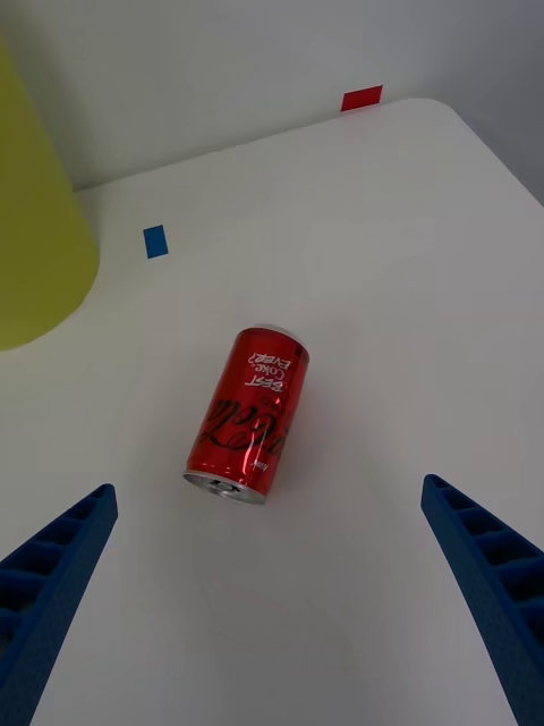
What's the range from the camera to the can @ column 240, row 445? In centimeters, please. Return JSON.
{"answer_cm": 25.0}
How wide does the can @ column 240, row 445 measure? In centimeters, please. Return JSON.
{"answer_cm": 5.0}
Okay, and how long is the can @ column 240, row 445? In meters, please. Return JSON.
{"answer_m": 0.112}
